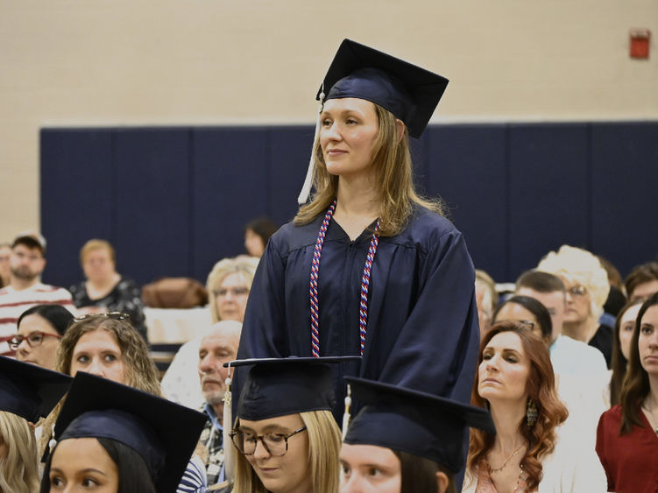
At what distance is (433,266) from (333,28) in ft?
31.2

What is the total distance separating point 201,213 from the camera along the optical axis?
1256 cm

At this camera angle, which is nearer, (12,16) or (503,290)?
(503,290)

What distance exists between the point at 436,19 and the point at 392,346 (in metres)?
9.45

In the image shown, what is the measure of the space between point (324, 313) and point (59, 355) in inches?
64.9

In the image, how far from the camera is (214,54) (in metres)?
12.4

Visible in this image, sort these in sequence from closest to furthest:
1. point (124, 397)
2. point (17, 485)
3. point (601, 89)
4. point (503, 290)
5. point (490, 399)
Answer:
point (124, 397)
point (17, 485)
point (490, 399)
point (503, 290)
point (601, 89)

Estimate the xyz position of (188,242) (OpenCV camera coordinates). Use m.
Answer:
(-1.68, -0.04, 12.59)

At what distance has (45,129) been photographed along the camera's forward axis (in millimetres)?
12633

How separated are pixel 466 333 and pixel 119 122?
10147 mm

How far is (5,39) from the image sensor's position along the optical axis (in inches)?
497

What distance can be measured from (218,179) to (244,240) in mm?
790

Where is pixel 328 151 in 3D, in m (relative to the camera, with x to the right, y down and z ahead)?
(0.00, -0.29, 3.19)

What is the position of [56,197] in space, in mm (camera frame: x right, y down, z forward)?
(-3298, -594, 12727)

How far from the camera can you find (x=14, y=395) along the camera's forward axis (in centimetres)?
346

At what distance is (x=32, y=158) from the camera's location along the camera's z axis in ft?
41.8

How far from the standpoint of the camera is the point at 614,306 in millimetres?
7699

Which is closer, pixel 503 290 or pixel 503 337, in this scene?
pixel 503 337

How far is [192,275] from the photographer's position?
1252cm

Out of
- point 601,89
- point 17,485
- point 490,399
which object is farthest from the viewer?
point 601,89

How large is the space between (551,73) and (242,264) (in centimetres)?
668

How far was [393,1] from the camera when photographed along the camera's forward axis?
477 inches
